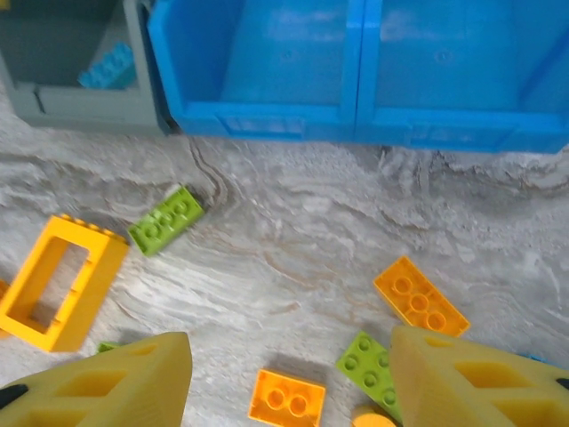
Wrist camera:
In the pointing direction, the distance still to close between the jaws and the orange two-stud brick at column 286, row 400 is 3.5 in.
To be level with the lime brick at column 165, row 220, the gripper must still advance 8.2 in.
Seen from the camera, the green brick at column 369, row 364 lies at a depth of 9.3 in.
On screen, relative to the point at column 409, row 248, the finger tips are lower.
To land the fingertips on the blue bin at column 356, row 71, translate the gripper 1.9 in right, 2.3 in up and 7.3 in forward.
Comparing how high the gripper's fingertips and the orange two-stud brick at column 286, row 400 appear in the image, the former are higher.
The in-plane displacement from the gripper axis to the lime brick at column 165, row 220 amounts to 4.2 in left and 2.5 in down.
